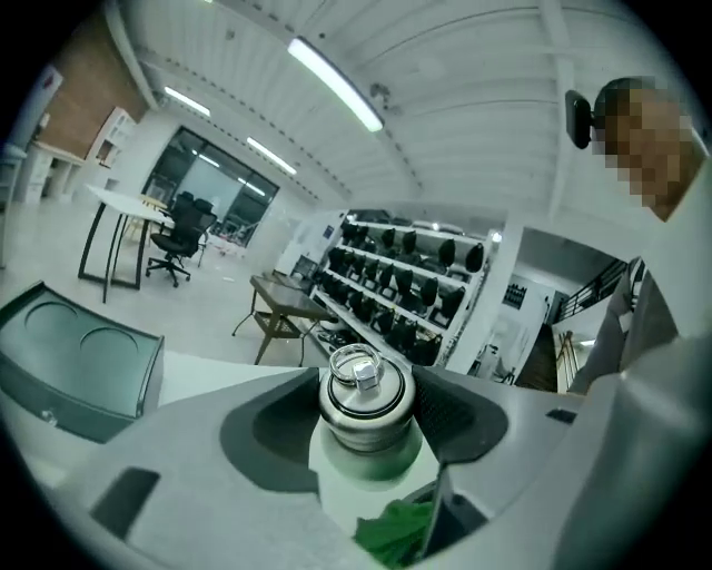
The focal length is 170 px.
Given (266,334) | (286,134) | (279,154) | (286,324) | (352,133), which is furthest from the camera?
(279,154)

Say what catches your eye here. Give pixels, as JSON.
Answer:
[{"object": "steel cap", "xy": [366, 393]}, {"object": "cloth", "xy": [395, 533]}]

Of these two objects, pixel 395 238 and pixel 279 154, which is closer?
pixel 395 238

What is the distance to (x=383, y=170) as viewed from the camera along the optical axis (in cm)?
252.5

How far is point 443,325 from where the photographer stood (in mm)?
1422

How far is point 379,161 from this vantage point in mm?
2339

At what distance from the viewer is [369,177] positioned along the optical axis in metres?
2.870

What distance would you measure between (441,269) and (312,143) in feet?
10.135

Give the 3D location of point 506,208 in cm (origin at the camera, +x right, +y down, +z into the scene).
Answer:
(177.4, -93.8, 160.8)

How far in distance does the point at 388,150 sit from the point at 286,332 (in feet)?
8.034

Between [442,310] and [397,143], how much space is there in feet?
7.079

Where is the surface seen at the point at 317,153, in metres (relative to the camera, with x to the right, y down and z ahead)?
(-0.884, -2.531, 2.701)

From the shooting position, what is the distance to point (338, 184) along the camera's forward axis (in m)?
3.501

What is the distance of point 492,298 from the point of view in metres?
1.516

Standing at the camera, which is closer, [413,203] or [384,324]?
[384,324]

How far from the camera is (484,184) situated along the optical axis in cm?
171.0

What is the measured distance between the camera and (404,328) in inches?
60.99

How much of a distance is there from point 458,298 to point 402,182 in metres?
2.032
